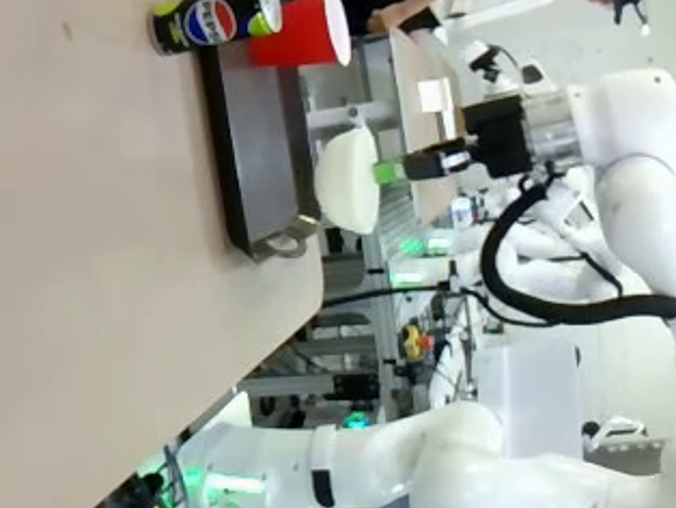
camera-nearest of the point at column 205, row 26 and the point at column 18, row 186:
the point at column 18, row 186
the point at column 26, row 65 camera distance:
568 millimeters
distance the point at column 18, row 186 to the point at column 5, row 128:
45 millimeters
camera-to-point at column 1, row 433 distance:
507 millimeters
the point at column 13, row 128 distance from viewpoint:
546 millimeters
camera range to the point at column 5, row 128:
538 millimeters
